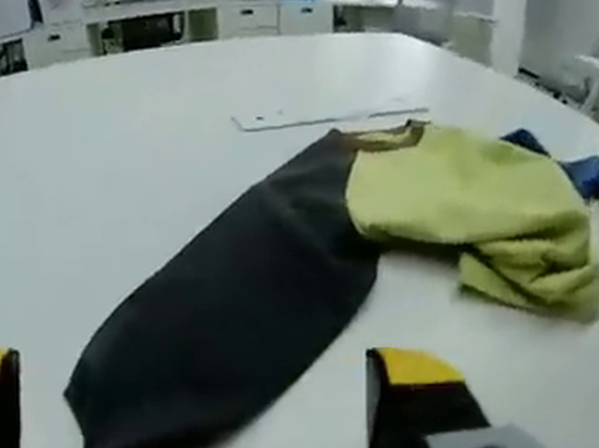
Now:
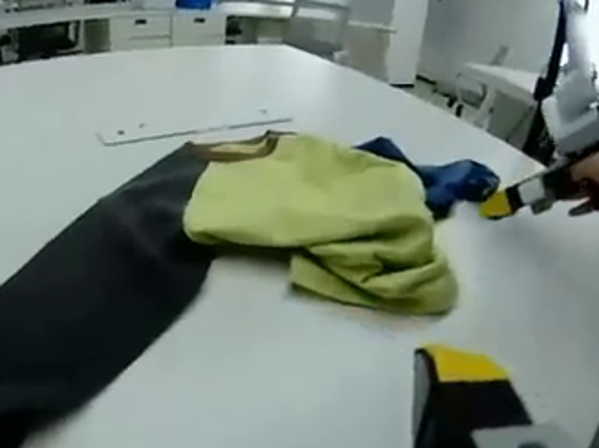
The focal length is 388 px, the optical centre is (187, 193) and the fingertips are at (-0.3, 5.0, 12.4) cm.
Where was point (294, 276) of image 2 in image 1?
[464, 276]
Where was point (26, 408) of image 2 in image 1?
[188, 419]
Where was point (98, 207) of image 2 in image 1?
[251, 196]
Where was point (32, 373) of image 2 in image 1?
[194, 381]
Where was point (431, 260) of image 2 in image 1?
[587, 261]
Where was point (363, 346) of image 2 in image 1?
[529, 352]
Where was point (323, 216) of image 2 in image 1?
[489, 211]
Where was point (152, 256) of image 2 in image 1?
[319, 252]
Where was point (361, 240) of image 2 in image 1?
[527, 238]
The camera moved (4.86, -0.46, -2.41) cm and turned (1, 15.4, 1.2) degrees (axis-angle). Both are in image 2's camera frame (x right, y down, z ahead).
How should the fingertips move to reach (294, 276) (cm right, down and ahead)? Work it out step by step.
Match in image 1: (464, 276)
Lens distortion: too large to triangulate
Depth by eye ≈ 28.0 cm
Right of the camera ≈ 8.1 cm
Down from the camera ≈ 6.3 cm
Offset = (right, down, depth) - fingertips = (8.1, 6.3, 28.0) - (-0.3, 5.0, 12.4) = (8.4, 1.3, 15.6) cm
Between the fingers? no
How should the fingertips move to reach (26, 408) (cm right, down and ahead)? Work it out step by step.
Match in image 1: (188, 419)
Lens distortion: too large to triangulate
Depth by eye ≈ 18.0 cm
Right of the camera ≈ -9.1 cm
Down from the camera ≈ 12.2 cm
Offset = (right, down, depth) - fingertips = (-9.1, 12.2, 18.0) - (-0.3, 5.0, 12.4) = (-8.8, 7.2, 5.6) cm
Between the fingers? no
